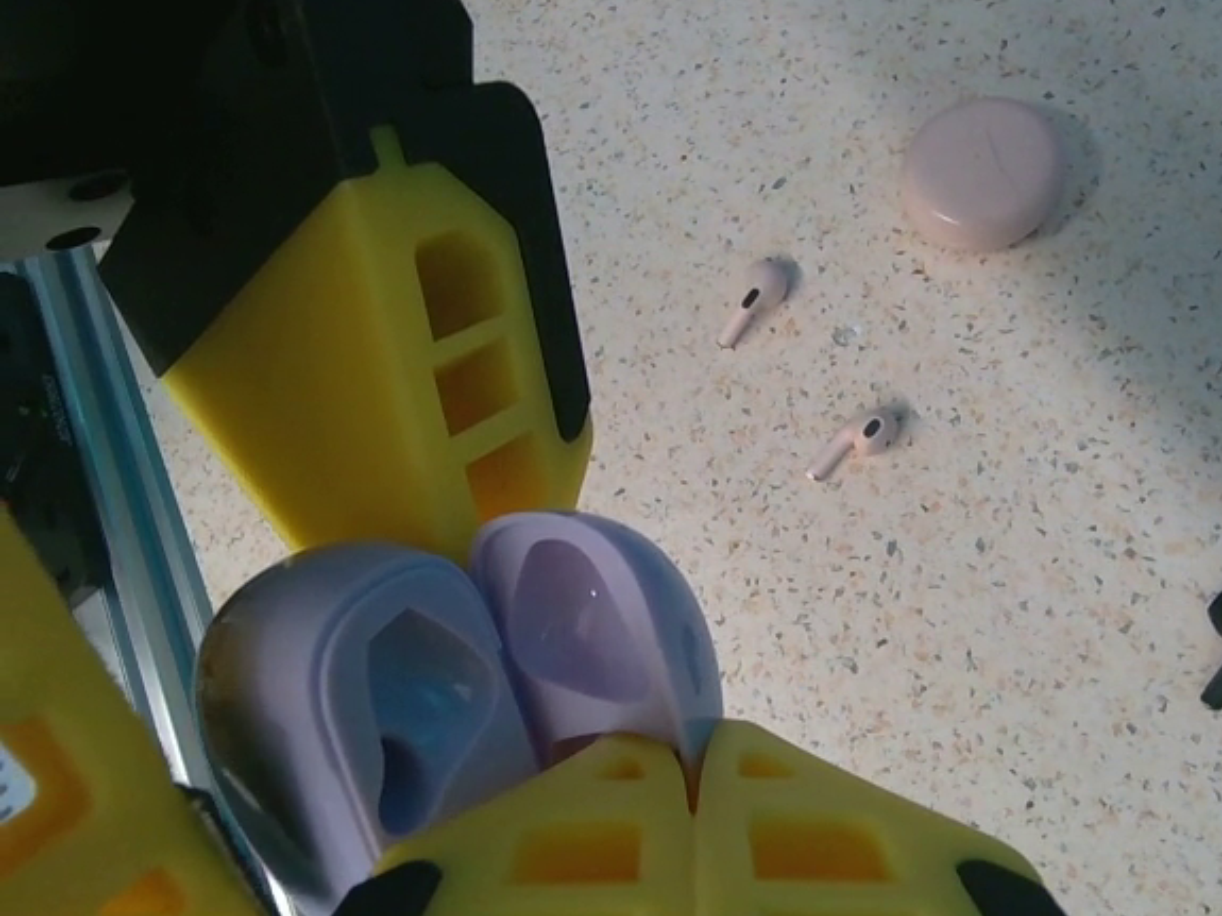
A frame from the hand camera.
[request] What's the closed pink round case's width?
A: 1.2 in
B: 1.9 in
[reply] B: 1.9 in
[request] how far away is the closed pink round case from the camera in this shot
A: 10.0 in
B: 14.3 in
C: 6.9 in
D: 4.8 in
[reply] A: 10.0 in
